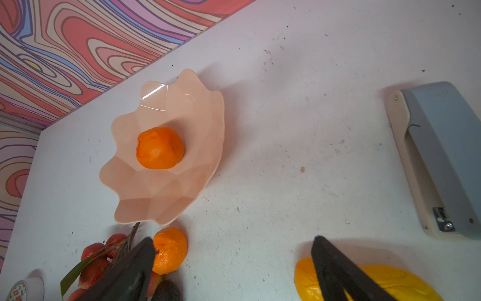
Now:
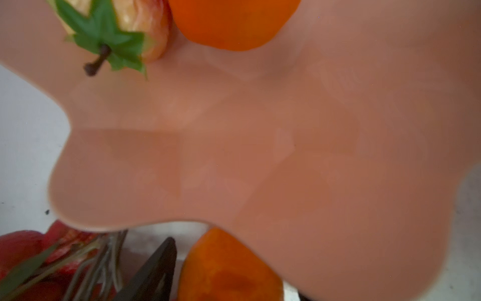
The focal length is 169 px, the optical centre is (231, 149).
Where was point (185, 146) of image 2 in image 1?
[152, 201]
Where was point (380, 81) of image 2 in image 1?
[201, 174]
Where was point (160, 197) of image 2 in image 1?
[141, 216]
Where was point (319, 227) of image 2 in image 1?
[169, 214]
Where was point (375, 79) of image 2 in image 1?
[201, 174]
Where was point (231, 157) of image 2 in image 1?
[164, 203]
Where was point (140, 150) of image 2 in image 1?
[138, 204]
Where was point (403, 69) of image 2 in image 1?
[205, 171]
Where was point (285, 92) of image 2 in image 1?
[185, 178]
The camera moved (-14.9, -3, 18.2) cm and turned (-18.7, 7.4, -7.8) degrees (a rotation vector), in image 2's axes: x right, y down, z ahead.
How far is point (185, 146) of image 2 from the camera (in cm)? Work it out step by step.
Match in image 1: (152, 201)
Lens distortion: small
Without the rotation = (152, 201) rotated by (18.7, -7.4, 7.8) degrees = (124, 133)
Parallax in x = 124 - 185 = -61 px
Pixels from centre = 124 - 231 = -107 px
Depth = (focal length * move right - pixels from centre * move ahead) / parallax = (169 * (-14.9) - (-107) * 18.2) / (-61) = (-2518.1 - (-1947.4)) / (-61) = -570.7 / (-61) = 9.4 cm
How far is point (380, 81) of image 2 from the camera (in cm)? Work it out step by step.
Match in image 1: (201, 174)
Lens distortion: small
Without the rotation = (201, 174) rotated by (18.7, -7.4, 7.8) degrees = (178, 112)
Parallax in x = 178 - 380 = -202 px
Pixels from centre = 178 - 231 = -53 px
Depth = (focal length * move right - pixels from centre * move ahead) / parallax = (169 * (-14.9) - (-53) * 18.2) / (-202) = (-2518.1 - (-964.6)) / (-202) = -1553.5 / (-202) = 7.7 cm
